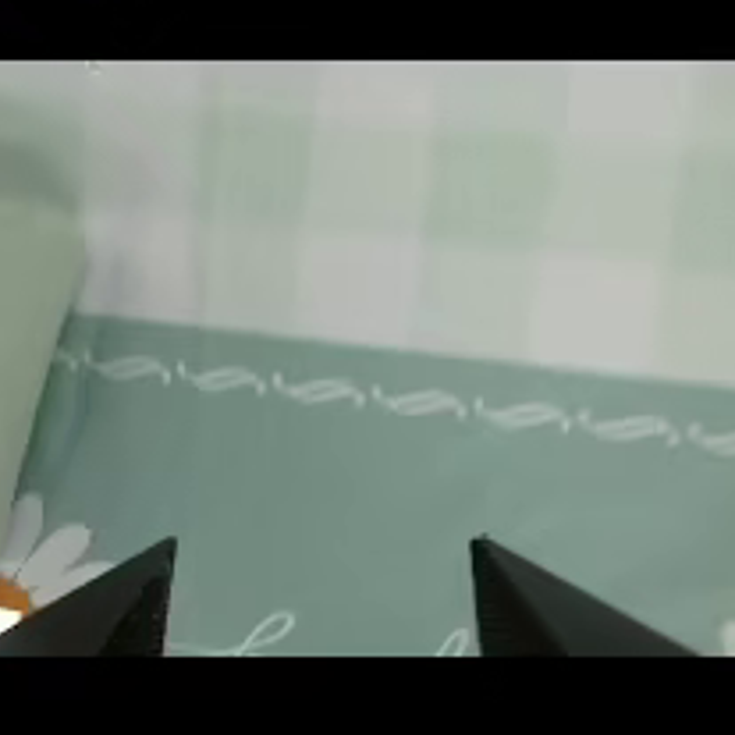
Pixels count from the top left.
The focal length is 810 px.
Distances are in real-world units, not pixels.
Report the point-to-point distance between pixel x=381, y=495 and pixel x=72, y=363. 121 millimeters
How far from the camera would you say pixel x=165, y=481 is? 293 millimeters
Tell me if pixel x=23, y=204 is nearer to the camera than 120 millimeters. No
How much distance separates the camera from pixel x=349, y=438? 284 millimeters
Tell me how far into the scene pixel x=72, y=363 sits, measured from the camera. 288 millimeters
What's the distance to pixel x=438, y=346 from the camera position? 277 millimeters
Report the point-to-point distance between pixel x=349, y=438 and pixel x=438, y=346. 44 millimeters
Pixel x=23, y=204 to pixel x=47, y=427, how far? 80 millimeters
